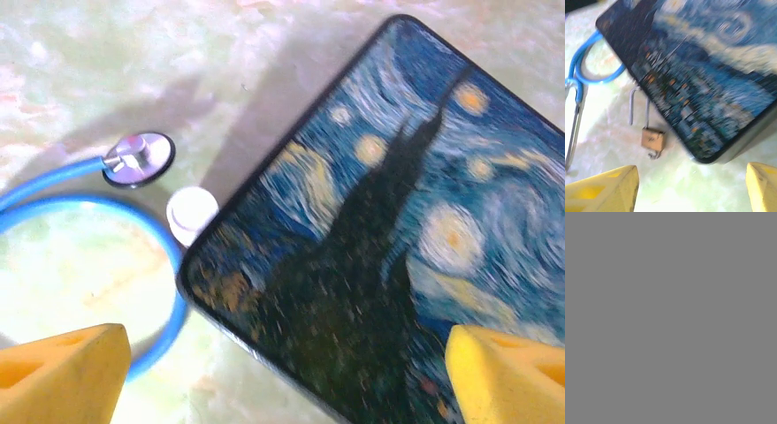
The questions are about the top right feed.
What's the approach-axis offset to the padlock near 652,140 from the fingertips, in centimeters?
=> 11.5 centimeters
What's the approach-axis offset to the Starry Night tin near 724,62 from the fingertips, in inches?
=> 3.4 inches
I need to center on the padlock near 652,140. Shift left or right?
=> left
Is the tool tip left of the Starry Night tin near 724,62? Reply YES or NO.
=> YES
